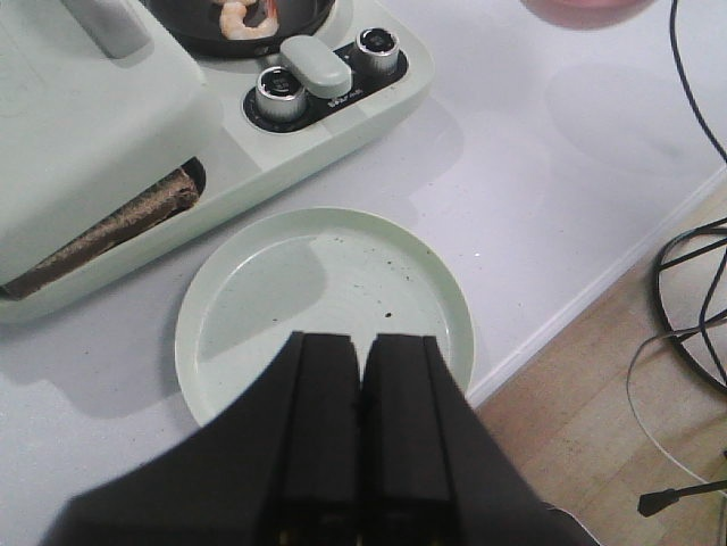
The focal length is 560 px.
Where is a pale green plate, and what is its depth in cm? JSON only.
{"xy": [311, 270], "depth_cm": 38.5}
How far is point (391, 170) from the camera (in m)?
0.45
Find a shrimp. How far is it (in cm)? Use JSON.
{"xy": [233, 29], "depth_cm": 41.7}
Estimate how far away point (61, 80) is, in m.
0.29
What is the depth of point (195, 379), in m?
0.33
